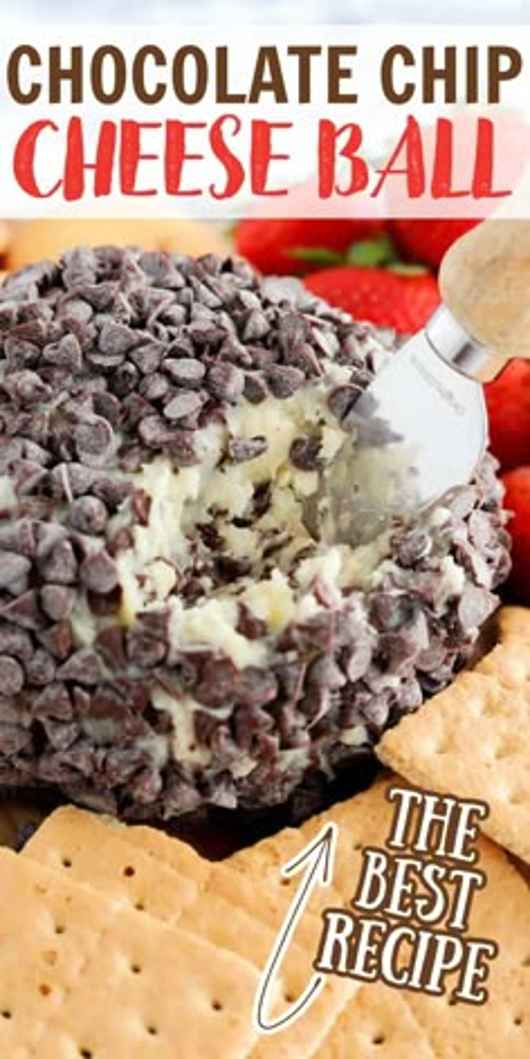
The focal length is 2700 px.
<question>depth from camera for the red strawberry located at x=299, y=241
Use centimeters. Number only.</question>
<answer>66.9</answer>
